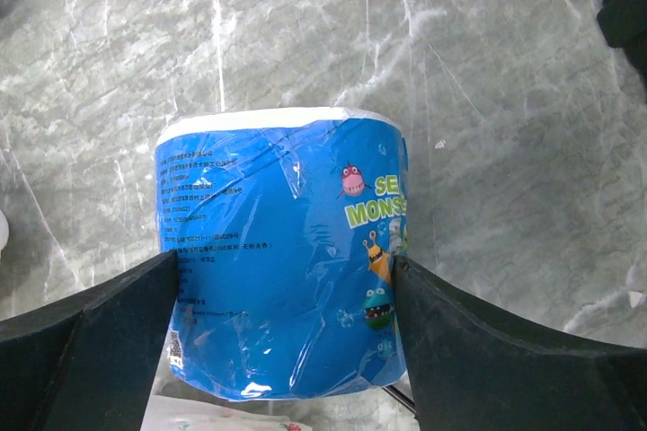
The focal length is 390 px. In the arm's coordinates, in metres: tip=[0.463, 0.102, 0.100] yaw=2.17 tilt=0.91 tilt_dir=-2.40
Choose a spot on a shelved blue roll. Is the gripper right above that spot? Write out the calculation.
Shelved blue roll: at (281, 204)
Going straight down, the gripper lands at: (283, 262)
Error right in the image ≈ 0.004 m
Error up in the image ≈ 0.022 m
Image right, in the arm's axes = (cos(yaw), sin(yaw)) = (cos(2.17), sin(2.17)) = (-0.564, 0.826)
Image up, in the arm's axes = (-sin(yaw), cos(yaw)) = (-0.826, -0.564)
Move = error right × image right + error up × image up = 0.004 × (-0.564, 0.826) + 0.022 × (-0.826, -0.564) = (-0.020, -0.009) m
Goal = tip + move = (0.463, 0.102) + (-0.020, -0.009) = (0.443, 0.093) m
Distance to move = √((-0.020)² + (-0.009)²) = 0.022 m
Lined up (within 0.02 m)? 0.022 ≥ 0.02, so no
